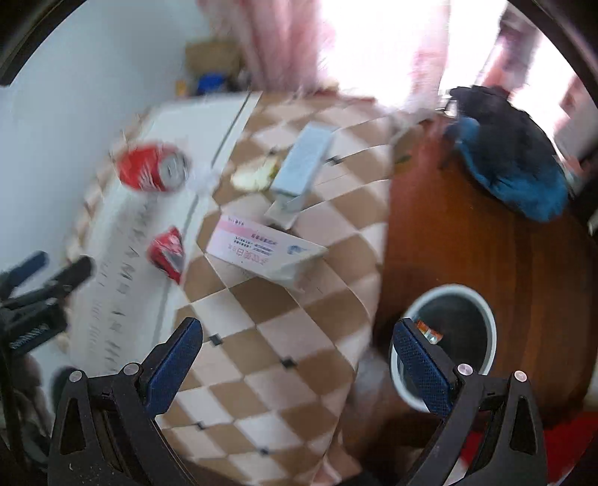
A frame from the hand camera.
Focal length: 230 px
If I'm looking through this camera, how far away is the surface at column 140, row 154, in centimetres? Roughly 25.2 centimetres from the viewpoint.
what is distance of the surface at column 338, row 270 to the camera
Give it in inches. Close to 9.2 inches.
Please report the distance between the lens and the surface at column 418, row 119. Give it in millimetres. The camera is 774 millimetres from the surface at column 418, row 119.
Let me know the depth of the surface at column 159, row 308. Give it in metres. 0.247 metres from the camera.
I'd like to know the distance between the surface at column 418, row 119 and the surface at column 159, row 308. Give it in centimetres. Approximately 108.8 centimetres.
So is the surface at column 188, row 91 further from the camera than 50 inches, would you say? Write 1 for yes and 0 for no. 0
